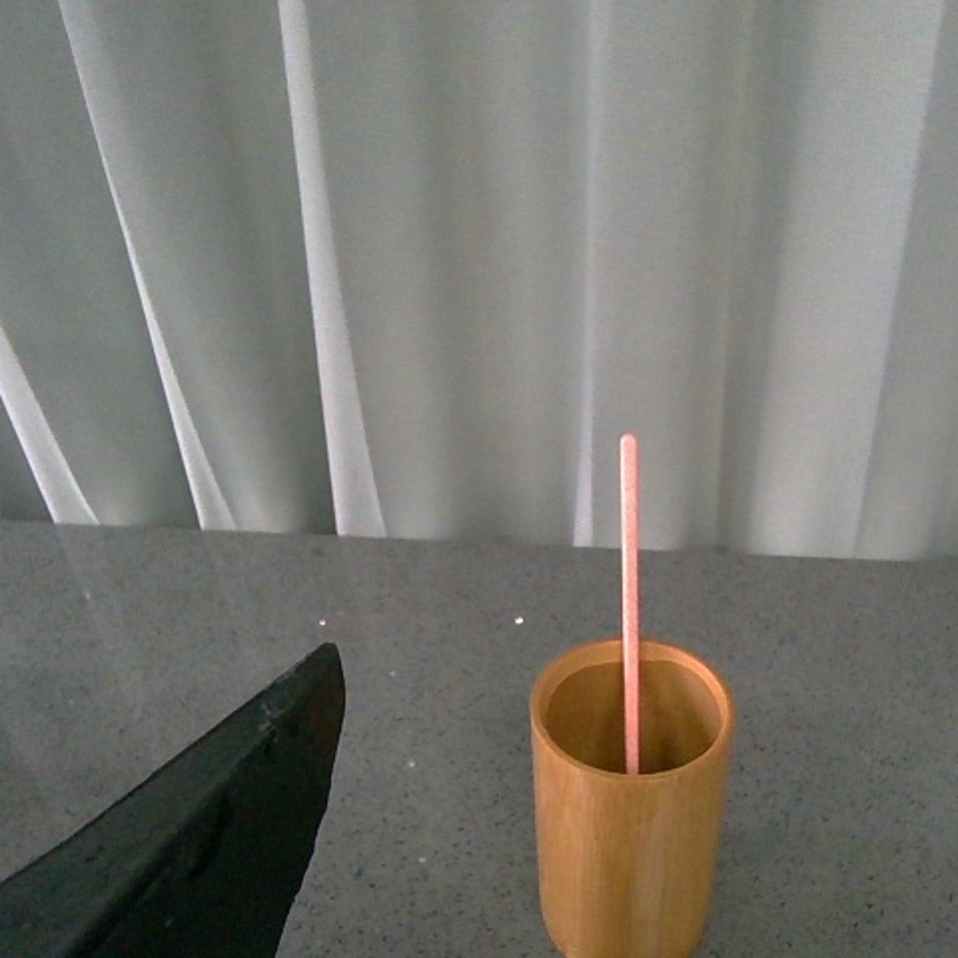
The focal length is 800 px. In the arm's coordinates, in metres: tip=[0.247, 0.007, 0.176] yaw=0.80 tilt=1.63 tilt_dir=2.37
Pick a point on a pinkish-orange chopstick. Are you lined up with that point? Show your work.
Pinkish-orange chopstick: pixel (631, 577)
Going straight down, the gripper lands: below the picture
Error right in the picture: about 0.007 m
Error up in the picture: about 0.210 m
Picture right, in the arm's axes = (cos(yaw), sin(yaw)) = (cos(0.80), sin(0.80)) = (0.697, 0.717)
Picture up, in the arm's axes = (-sin(yaw), cos(yaw)) = (-0.717, 0.697)
Move = error right * picture right + error up * picture up = 0.007 * (0.697, 0.717) + 0.210 * (-0.717, 0.697) = (-0.146, 0.151) m
Target = tip + move = (0.247, 0.007) + (-0.146, 0.151) = (0.101, 0.158) m
Length of the move = sqrt((-0.146)^2 + 0.151^2) = 0.210 m
Lined up (within 0.02 m)? 0.210 >= 0.02, so no
